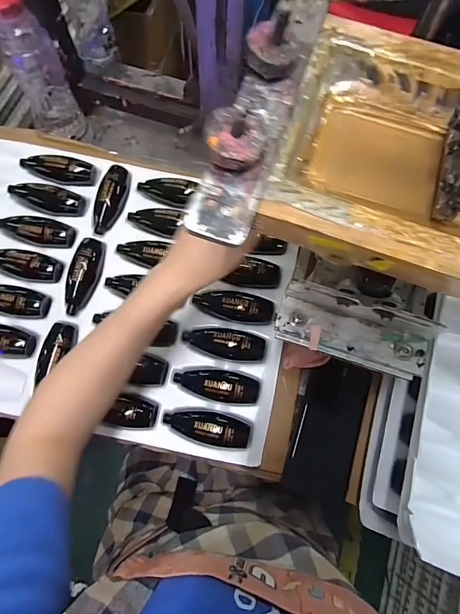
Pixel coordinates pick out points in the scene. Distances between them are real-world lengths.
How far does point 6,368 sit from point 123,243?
21.5cm

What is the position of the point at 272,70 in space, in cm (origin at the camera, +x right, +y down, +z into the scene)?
(2.4, -13.6, 22.0)

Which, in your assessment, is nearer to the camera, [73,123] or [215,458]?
[215,458]

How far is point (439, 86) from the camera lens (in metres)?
0.25

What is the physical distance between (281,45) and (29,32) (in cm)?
41.9

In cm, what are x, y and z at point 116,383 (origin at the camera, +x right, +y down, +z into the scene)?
(-10.6, 7.2, 35.6)

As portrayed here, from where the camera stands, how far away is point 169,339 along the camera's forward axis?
0.48m

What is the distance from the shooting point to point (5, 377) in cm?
46.3

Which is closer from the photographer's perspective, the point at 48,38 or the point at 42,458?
the point at 42,458

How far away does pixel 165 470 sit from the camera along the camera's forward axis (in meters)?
0.66

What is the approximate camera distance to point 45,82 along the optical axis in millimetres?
518

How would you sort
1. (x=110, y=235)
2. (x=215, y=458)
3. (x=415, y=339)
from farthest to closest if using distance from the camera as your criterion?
(x=110, y=235) → (x=215, y=458) → (x=415, y=339)

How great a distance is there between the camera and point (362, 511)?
1.358ft

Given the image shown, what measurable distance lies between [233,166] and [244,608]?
0.901ft

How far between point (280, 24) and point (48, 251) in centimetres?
42.0

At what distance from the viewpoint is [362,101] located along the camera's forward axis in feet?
0.86

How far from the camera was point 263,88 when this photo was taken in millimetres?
226

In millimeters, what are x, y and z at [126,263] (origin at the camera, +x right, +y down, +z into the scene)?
(-141, -59, 521)

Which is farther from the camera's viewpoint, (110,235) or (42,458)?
(110,235)

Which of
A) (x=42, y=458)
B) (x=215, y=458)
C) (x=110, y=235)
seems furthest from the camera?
(x=110, y=235)

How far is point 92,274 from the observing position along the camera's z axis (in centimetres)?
50.0

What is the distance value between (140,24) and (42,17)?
0.81m

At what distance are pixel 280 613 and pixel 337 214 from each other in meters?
0.26
